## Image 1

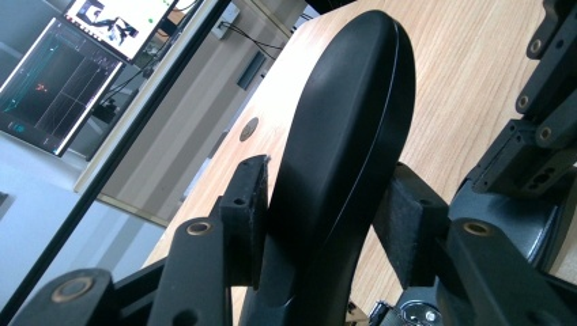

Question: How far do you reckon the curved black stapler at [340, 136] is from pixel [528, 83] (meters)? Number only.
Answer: 0.101

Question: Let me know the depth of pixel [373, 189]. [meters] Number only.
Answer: 0.080

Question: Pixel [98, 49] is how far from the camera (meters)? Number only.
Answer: 1.519

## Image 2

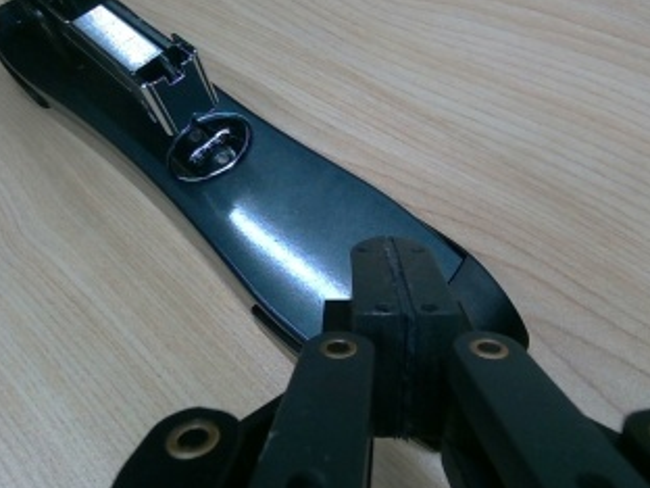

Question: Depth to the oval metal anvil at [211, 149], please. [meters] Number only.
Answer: 0.143

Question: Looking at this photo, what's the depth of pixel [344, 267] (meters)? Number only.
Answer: 0.121

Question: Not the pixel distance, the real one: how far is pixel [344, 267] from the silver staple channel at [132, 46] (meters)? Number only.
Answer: 0.088

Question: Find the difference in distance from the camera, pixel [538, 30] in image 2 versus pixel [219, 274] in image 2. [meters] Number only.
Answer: 0.034

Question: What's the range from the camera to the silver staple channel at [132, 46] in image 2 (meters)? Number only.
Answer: 0.133

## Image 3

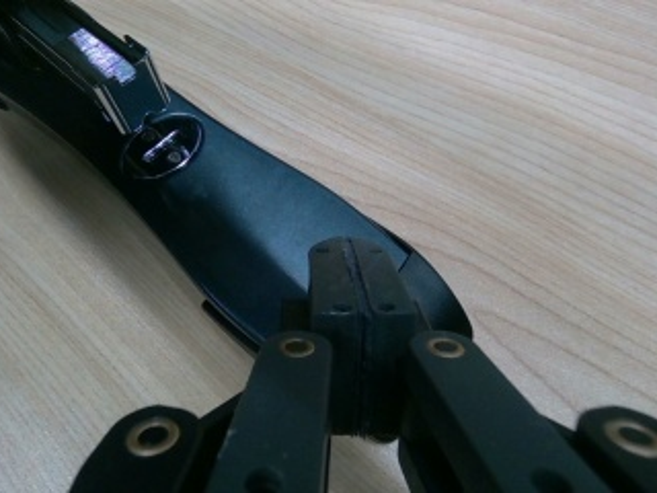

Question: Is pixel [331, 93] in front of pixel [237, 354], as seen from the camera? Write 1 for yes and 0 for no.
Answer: 0

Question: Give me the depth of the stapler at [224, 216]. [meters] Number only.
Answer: 0.130

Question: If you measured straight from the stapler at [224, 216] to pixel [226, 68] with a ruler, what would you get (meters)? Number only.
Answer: 0.083

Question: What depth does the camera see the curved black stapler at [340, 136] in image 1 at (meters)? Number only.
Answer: 0.076

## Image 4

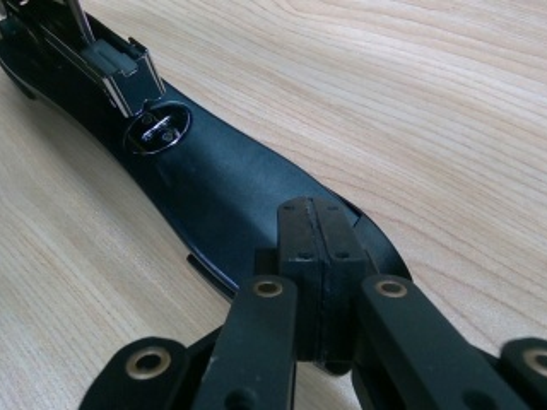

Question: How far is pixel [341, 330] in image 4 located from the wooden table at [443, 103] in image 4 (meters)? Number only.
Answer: 0.126

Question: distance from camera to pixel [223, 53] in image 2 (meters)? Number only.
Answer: 0.191

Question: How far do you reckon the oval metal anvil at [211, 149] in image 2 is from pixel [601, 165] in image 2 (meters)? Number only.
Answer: 0.125

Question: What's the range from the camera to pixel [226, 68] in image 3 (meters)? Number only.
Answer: 0.181

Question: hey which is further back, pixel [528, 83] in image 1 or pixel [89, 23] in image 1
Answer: pixel [89, 23] in image 1

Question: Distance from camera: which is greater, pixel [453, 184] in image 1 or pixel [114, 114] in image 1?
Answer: pixel [114, 114] in image 1

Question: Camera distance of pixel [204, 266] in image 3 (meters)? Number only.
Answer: 0.127

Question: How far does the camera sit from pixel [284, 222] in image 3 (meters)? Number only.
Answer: 0.126

